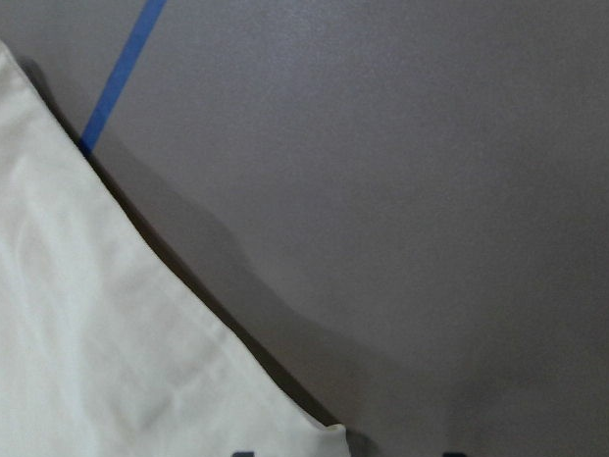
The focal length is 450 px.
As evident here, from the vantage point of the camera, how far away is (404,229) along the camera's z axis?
6.19 inches

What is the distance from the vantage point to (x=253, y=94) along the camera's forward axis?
0.594 feet

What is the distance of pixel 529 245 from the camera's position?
0.464ft

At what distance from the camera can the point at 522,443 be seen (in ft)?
0.47

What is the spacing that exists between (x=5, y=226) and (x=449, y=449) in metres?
0.22

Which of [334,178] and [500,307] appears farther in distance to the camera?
[334,178]

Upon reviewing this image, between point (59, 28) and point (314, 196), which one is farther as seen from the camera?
point (59, 28)

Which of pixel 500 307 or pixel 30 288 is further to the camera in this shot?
pixel 30 288

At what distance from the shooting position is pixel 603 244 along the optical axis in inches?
5.26

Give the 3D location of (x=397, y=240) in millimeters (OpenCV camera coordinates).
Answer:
(33, 4, 158)

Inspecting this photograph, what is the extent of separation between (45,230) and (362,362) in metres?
0.16

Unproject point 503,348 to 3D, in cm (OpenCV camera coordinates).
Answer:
(6.4, 3.9, 14.5)

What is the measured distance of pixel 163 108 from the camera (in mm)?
200

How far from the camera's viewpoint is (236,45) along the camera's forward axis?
0.18m

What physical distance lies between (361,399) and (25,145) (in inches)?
7.60

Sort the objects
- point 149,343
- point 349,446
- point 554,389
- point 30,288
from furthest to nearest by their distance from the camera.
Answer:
point 30,288 > point 149,343 > point 349,446 > point 554,389

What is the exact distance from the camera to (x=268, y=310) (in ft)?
0.59

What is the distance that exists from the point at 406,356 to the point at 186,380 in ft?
0.30

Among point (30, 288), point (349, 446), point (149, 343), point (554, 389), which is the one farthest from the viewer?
point (30, 288)

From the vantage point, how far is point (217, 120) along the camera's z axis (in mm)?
188

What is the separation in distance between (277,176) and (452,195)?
2.61 inches

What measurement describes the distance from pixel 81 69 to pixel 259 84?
0.329 ft

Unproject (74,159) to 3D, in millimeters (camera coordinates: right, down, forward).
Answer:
(-105, -32, 207)
